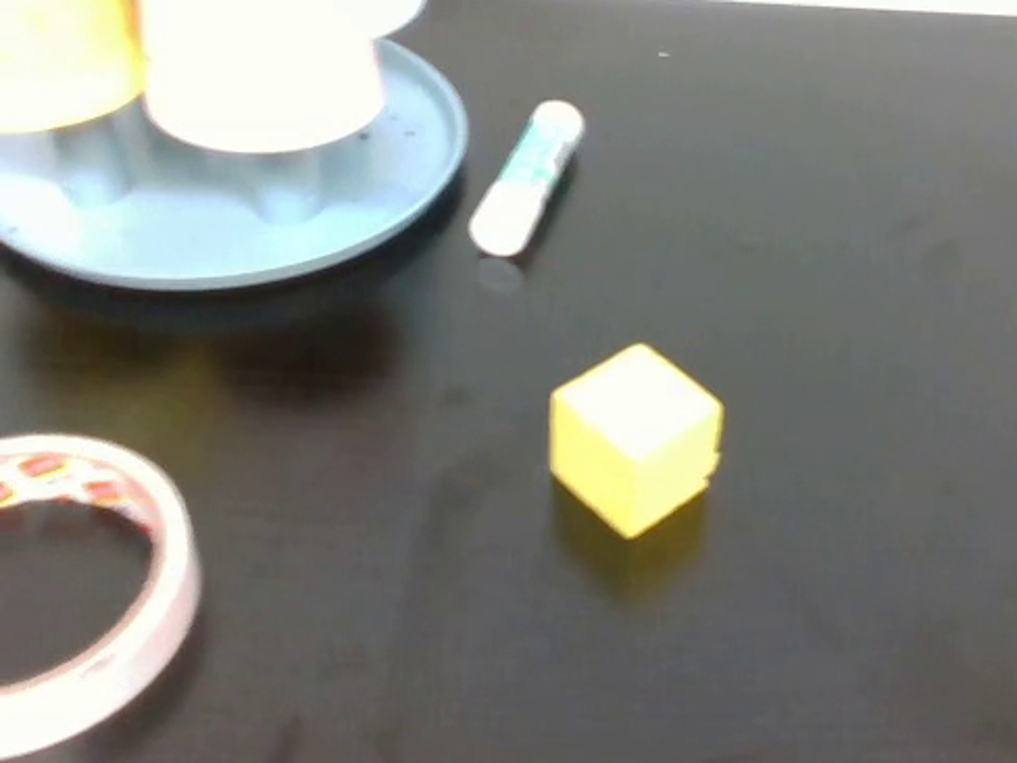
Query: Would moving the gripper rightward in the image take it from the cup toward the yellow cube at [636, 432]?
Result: yes
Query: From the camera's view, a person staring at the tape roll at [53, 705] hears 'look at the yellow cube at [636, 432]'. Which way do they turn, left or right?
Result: right
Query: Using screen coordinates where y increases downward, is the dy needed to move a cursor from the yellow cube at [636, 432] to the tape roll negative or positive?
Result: positive
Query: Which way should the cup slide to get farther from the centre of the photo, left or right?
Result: left
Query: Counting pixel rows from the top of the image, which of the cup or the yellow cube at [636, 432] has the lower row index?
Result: the cup
